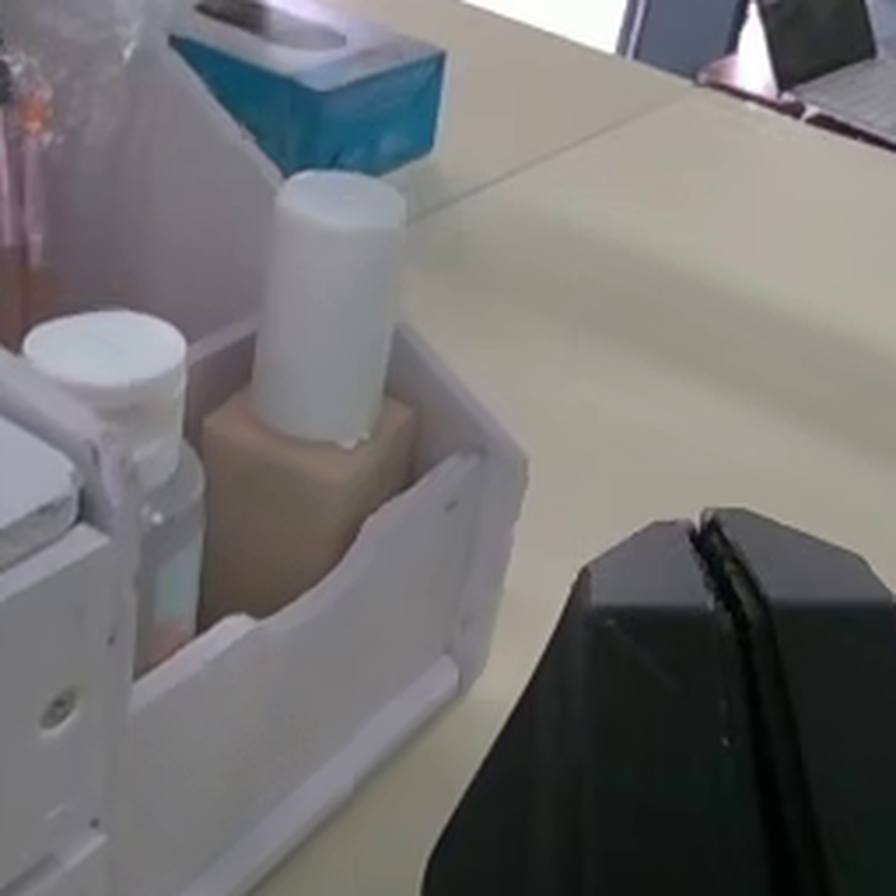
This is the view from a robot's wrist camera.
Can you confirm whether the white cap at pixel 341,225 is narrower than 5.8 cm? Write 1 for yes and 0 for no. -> 1
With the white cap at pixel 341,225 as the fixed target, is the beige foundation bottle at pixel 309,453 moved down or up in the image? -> up
